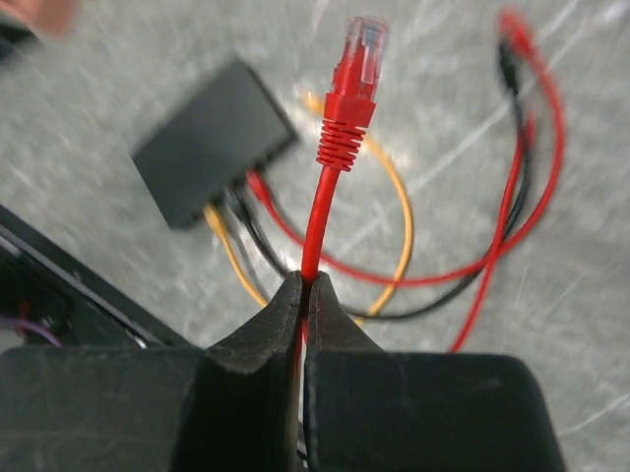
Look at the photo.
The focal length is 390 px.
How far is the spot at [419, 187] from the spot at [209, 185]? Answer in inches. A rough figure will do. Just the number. 8
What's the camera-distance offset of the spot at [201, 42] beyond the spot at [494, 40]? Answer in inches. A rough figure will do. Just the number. 4
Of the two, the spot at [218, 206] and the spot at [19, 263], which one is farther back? spot at [19, 263]
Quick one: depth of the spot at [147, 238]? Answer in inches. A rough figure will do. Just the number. 17
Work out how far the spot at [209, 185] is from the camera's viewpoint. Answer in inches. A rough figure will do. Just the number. 15
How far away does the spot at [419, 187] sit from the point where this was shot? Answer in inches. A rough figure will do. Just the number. 13
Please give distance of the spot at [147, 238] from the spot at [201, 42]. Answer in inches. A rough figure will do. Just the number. 9
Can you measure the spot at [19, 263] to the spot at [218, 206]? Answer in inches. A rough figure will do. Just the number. 12
